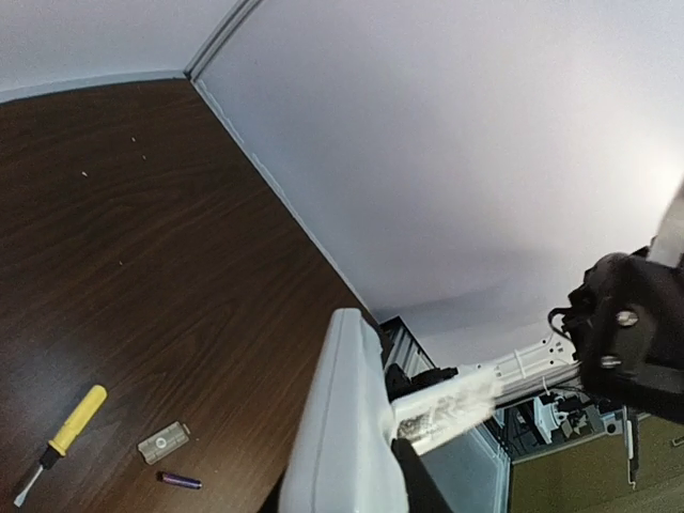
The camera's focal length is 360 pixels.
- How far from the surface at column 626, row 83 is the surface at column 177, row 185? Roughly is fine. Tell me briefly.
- About 75 cm, straight-line.
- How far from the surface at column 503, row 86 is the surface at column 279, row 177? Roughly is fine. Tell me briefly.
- About 46 cm, straight-line.
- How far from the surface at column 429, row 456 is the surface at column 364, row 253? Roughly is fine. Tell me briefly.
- About 43 cm, straight-line.
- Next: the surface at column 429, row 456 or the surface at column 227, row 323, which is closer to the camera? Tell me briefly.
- The surface at column 227, row 323.
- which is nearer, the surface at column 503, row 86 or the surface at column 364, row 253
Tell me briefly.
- The surface at column 503, row 86 is closer.
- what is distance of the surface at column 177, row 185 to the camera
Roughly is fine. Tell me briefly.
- Looks like 49 cm.
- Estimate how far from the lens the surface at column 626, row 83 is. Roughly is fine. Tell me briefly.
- I'd say 43 cm.
